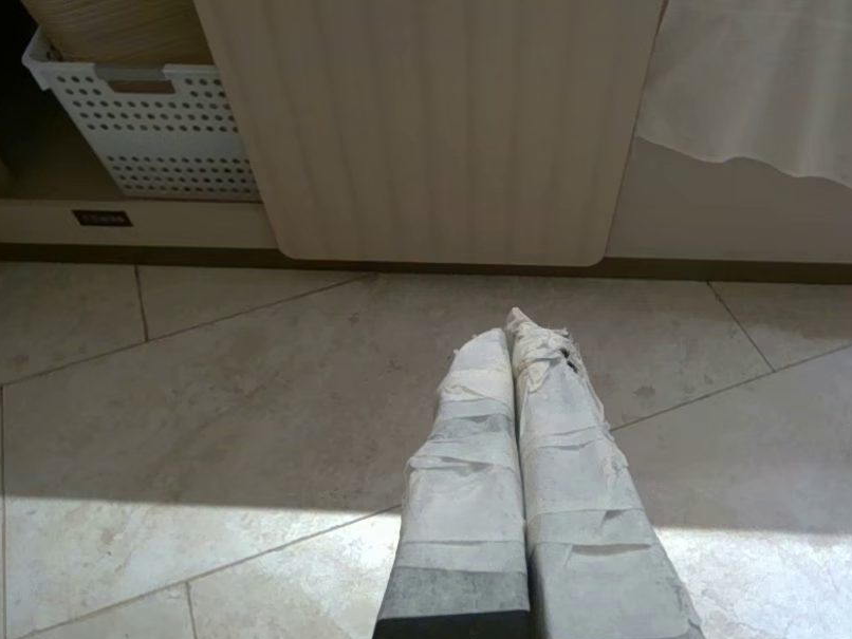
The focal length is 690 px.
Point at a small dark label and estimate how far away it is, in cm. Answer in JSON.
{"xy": [93, 218], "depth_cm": 88.5}
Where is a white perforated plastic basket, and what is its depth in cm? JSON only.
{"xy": [149, 112], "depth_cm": 80.5}
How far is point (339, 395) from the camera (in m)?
0.844
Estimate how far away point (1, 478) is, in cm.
79.9
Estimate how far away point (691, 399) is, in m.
0.823
